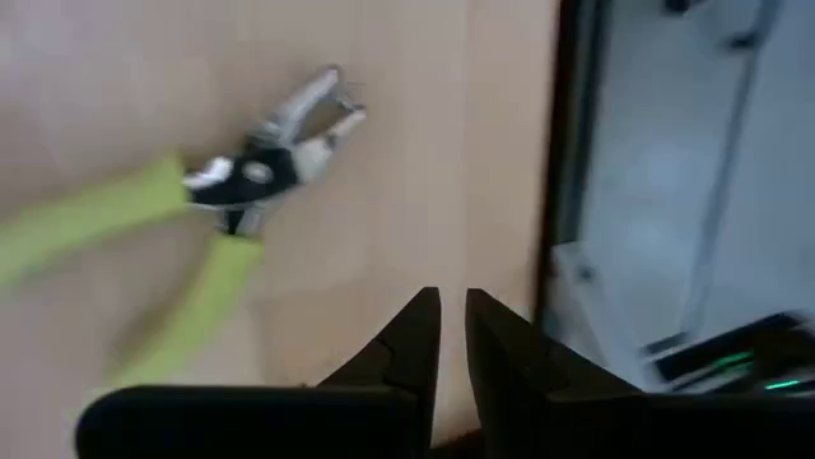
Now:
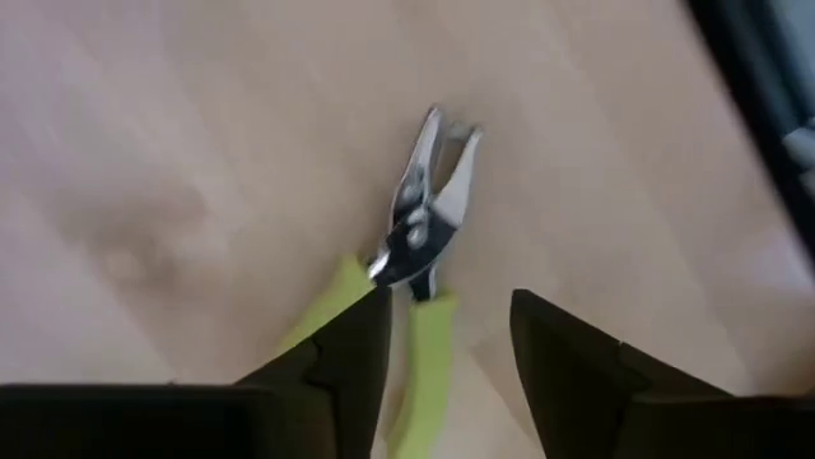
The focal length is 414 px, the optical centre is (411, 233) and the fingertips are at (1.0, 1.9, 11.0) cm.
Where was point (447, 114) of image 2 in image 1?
[342, 81]
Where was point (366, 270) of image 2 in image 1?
[182, 178]
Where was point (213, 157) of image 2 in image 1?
out of view
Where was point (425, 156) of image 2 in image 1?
[303, 105]
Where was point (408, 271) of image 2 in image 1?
[231, 200]
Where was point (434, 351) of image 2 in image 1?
[217, 285]
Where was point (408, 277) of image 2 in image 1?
[227, 205]
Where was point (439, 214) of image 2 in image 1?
[292, 164]
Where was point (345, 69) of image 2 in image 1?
out of view
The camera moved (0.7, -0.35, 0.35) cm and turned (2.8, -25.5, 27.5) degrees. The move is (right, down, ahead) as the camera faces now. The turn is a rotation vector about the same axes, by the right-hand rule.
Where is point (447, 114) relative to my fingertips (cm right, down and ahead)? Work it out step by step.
Match in image 1: (342, 81)
Lens distortion: small
With the camera's turn undone = (342, 81) rotated by (-2.8, 25.5, -27.5) degrees = (465, 109)
Disparity in x = 465 − 447 = 18 px
Pixels from centre = 465 − 411 = 54 px
Depth = (focal length × move right − pixels from centre × move ahead) / disparity = (414 × 0.7 − 54 × 0.35) / 18 = (289.8 − 18.9) / 18 = 270.9 / 18 = 15.0 cm
Right of the camera = (x − centre x) × depth / focal length = (447 − 411) × 15.0 / 414 = 1.3 cm
Down from the camera = (y − centre y) × depth / focal length = (114 − 233) × 15.0 / 414 = -4.3 cm
Offset = (right, down, depth) − fingertips = (1.3, -4.3, 15.0) − (1.0, 1.9, 11.0) = (0.3, -6.2, 4.0) cm
Would closing now pinch that exact spot? no
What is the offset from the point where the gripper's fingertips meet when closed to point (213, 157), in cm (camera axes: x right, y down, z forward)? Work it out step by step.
Match in image 1: out of view, so can't triangulate
Depth ≈ 14.7 cm
Right of the camera = (x − centre x) × depth / focal length = (213 − 411) × 14.7 / 414 = -7.0 cm
Down from the camera = (y − centre y) × depth / focal length = (157 − 233) × 14.7 / 414 = -2.7 cm
Offset = (right, down, depth) − fingertips = (-7.0, -2.7, 14.7) − (1.0, 1.9, 11.0) = (-8.0, -4.6, 3.7) cm
Would closing now pinch that exact spot? no
